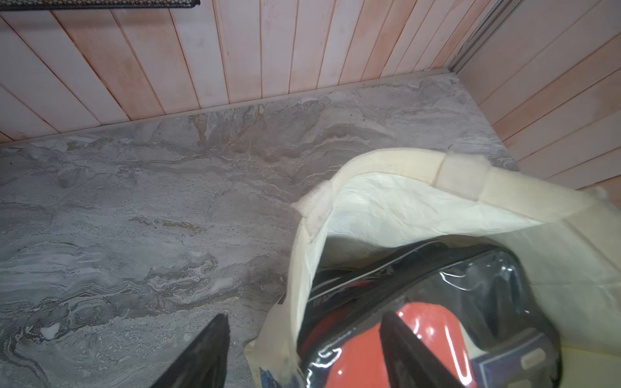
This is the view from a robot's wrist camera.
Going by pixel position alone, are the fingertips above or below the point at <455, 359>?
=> Above
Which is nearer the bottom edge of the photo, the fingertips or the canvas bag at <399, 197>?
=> The fingertips
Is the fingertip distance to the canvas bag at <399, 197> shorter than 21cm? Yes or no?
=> Yes
